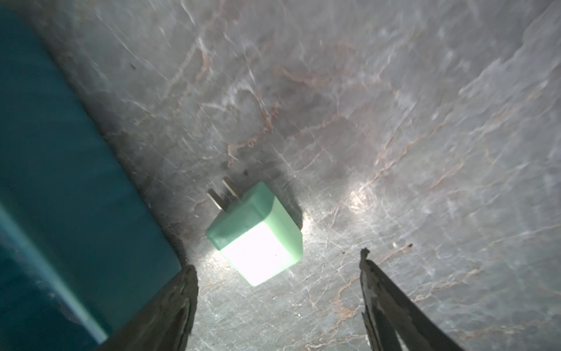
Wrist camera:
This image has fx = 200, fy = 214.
Input: In the image from the wrist camera, what shift lines the gripper up on the dark teal storage box located at (88, 259)? Use mm.
Output: left 88 mm, up 13 mm
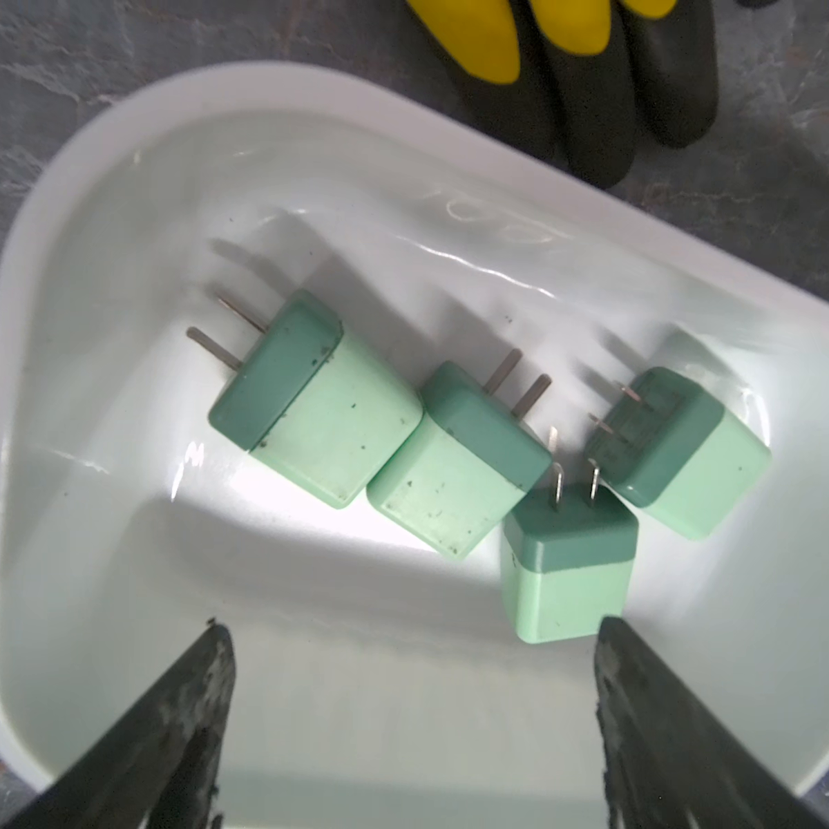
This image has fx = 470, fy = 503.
Input: In the image from the wrist camera, what shift lines the gripper up on the shallow white plastic tub located at (403, 695)? Use mm.
Output: left 0 mm, down 73 mm
